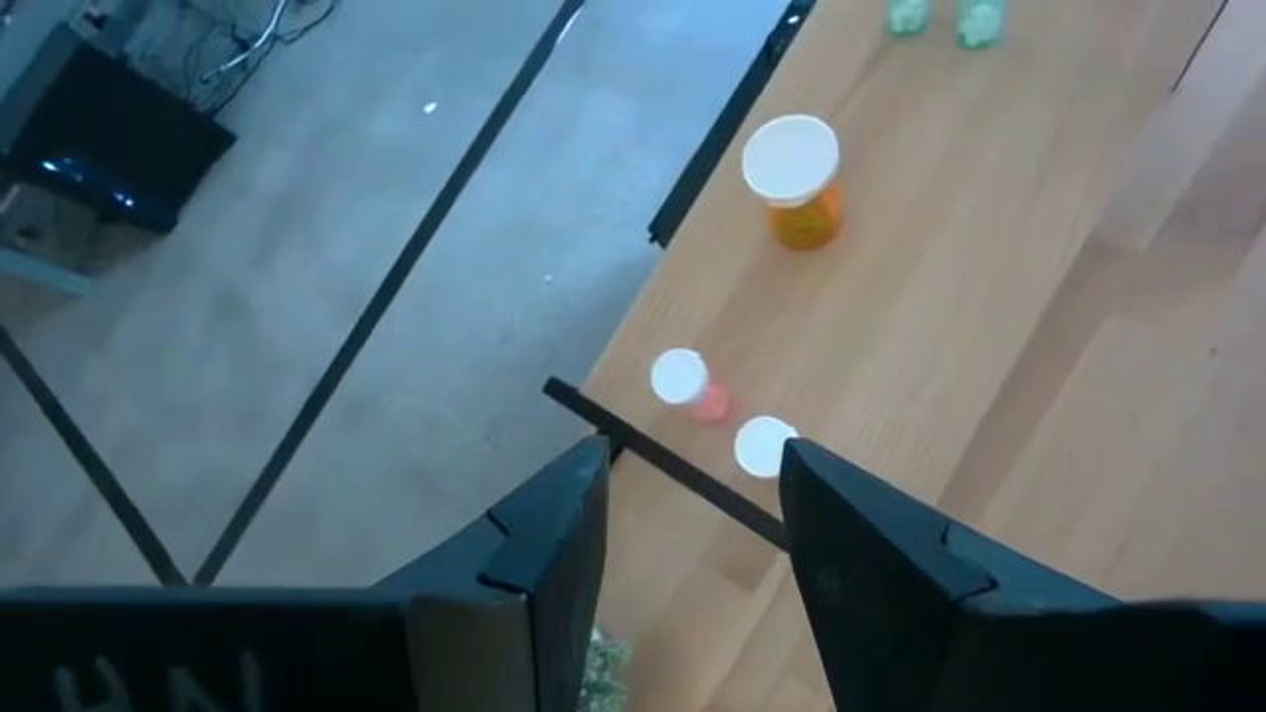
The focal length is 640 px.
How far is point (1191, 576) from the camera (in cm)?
36.7
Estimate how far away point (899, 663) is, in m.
0.068
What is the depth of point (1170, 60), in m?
0.313
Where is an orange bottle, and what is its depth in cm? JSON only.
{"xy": [794, 145], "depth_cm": 29.8}
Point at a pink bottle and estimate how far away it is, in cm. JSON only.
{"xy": [683, 384], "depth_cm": 29.1}
